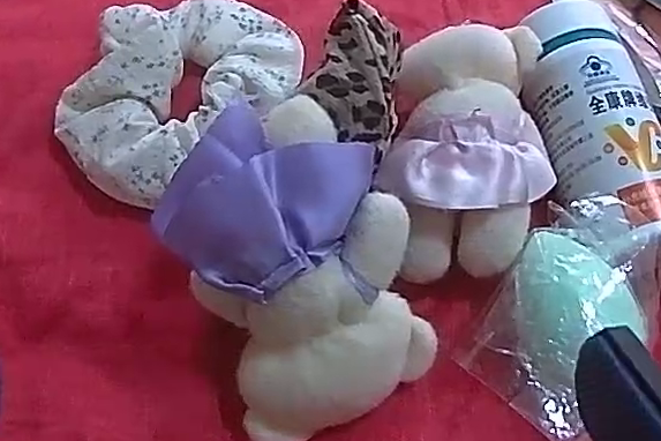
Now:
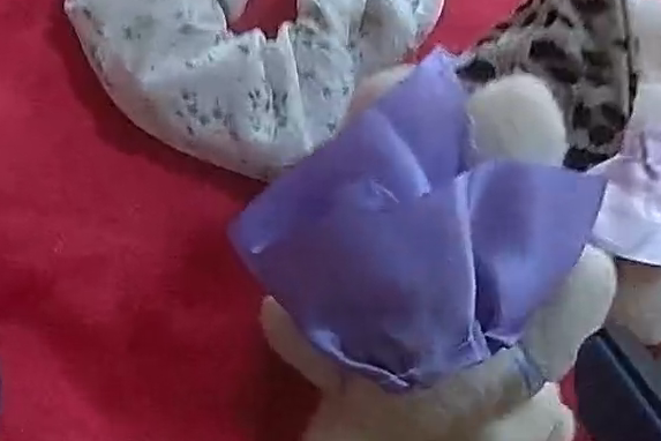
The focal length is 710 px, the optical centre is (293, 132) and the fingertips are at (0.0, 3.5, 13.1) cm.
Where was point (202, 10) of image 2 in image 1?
[136, 114]
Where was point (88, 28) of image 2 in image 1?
[70, 142]
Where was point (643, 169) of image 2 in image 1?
[455, 147]
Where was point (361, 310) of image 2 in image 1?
[220, 249]
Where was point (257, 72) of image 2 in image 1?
[174, 144]
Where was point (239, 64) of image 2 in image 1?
[162, 141]
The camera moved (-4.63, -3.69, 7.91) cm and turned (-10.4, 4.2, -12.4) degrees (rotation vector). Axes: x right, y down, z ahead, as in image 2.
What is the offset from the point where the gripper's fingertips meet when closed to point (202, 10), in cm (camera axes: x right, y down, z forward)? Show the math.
In image 1: (136, 114)
Lens distortion: small
Corrected for the turn = (136, 114) rotated by (10.4, -4.2, 12.4) degrees = (98, -59)
Shift in x = 98 − 202 = -104 px
Pixels from centre = 98 − 293 = -195 px
Depth = (focal length × move right − pixels from centre × move ahead) / shift = (710 × (-4.63) − (-195) × 7.91) / (-104) = (-3287.3 − (-1542.45)) / (-104) = -1744.85 / (-104) = 16.8 cm
Right of the camera = (x − centre x) × depth / focal length = (202 − 293) × 16.8 / 710 = -2.2 cm
Down from the camera = (y − centre y) × depth / focal length = (10 − 132) × 16.8 / 710 = -2.9 cm
Offset = (right, down, depth) − fingertips = (-2.2, -2.9, 16.8) − (0.0, 3.5, 13.1) = (-2.2, -6.4, 3.7) cm
Between the fingers? no
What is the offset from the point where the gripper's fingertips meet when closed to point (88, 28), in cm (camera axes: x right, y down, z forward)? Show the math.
In image 1: (70, 142)
Lens distortion: small
Corrected for the turn = (70, 142) rotated by (10.4, -4.2, 12.4) degrees = (24, -45)
Shift in y = -45 − 28 = -73 px
Pixels from centre = -45 − 132 = -177 px
Depth = (focal length × move down − pixels from centre × move ahead) / shift = (710 × (-3.69) − (-177) × 7.91) / (-73) = (-2619.9 − (-1400.07)) / (-73) = -1219.83 / (-73) = 16.7 cm
Right of the camera ≈ -5.0 cm
Down from the camera ≈ -2.5 cm
Offset = (right, down, depth) − fingertips = (-5.0, -2.5, 16.7) − (0.0, 3.5, 13.1) = (-5.0, -6.0, 3.6) cm
Between the fingers? no
